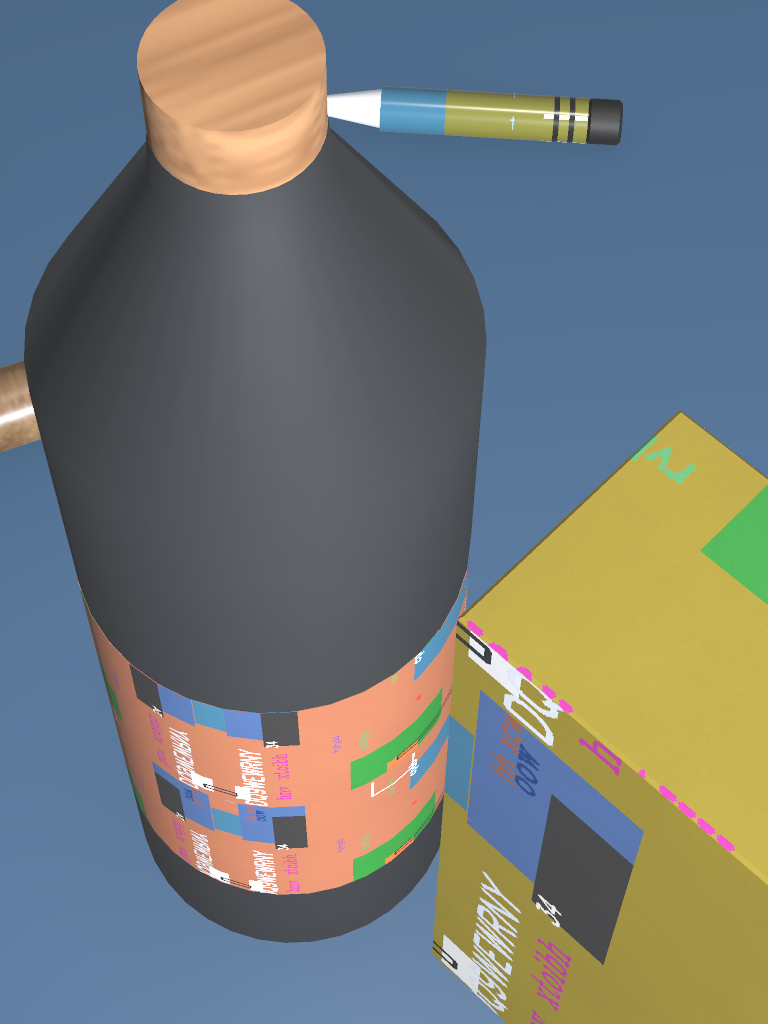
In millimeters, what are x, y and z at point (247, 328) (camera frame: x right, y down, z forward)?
(-23, -31, 364)

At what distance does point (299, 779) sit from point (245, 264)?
16.5 centimetres

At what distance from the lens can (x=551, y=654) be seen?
40.4cm

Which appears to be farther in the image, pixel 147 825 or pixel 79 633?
pixel 79 633

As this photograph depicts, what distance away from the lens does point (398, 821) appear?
53.9cm

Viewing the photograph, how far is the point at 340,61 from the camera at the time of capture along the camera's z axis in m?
0.744

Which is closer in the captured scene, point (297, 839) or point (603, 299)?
point (297, 839)

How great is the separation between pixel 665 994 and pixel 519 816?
5.1 cm

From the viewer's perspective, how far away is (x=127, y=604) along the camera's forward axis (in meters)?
0.431

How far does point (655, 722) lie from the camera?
1.304 ft

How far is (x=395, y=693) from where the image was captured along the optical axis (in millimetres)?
469

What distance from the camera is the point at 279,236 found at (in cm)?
35.7

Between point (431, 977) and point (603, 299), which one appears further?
point (603, 299)

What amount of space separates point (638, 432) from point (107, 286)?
0.323 metres

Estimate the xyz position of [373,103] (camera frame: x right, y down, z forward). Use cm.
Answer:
(-0.4, -13.7, 71.8)

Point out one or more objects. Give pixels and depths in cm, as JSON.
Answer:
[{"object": "bottle", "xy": [265, 478], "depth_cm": 38.1}]

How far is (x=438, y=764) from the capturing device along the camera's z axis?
540 mm

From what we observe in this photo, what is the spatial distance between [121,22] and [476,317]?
387 mm
